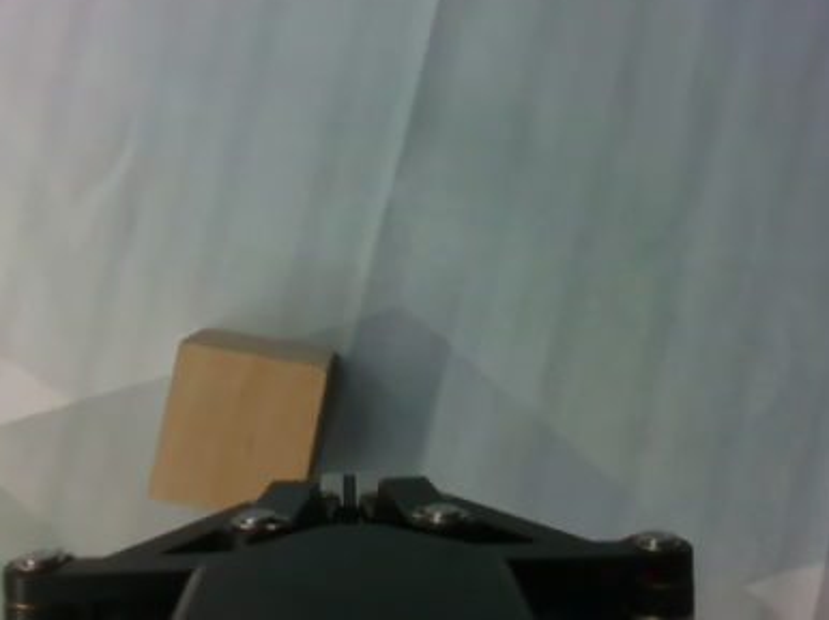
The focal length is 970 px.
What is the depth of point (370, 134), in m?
0.430
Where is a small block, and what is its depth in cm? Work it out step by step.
Pixel: (248, 385)
Opposite edges: (167, 409), (314, 440)
Size in pixels = sqrt((314 - 167)**2 + (440 - 409)**2) = 150 px
Real size ~ 5.7 cm
Distance from the camera = focal length * real size / size in pixels = 970 * 5.7 / 150 = 36.9 cm
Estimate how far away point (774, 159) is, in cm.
43.5
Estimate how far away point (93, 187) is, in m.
0.426
